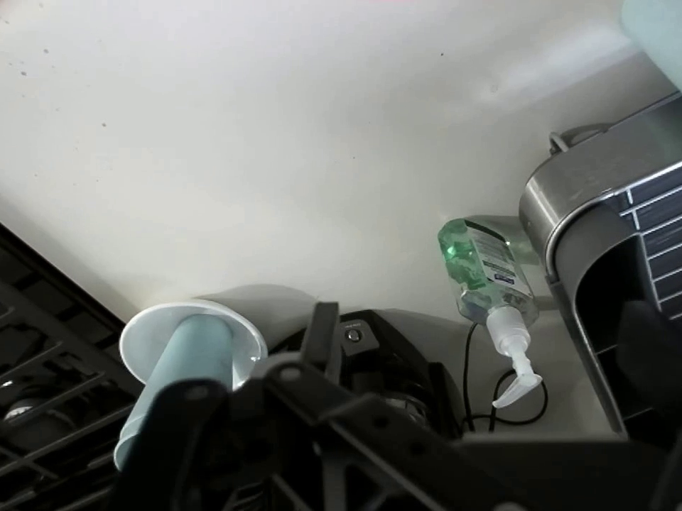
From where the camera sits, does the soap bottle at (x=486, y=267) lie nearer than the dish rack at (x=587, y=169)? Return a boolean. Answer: False
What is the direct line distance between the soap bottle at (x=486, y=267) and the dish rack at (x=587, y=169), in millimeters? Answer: It comes to 108mm.
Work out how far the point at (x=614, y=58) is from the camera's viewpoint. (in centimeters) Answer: It's about 38.8cm away.
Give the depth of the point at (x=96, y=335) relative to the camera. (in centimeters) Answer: Its depth is about 53.9cm.
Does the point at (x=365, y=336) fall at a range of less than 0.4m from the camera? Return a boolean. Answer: False
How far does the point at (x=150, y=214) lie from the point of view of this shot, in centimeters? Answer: That's 46.4cm.
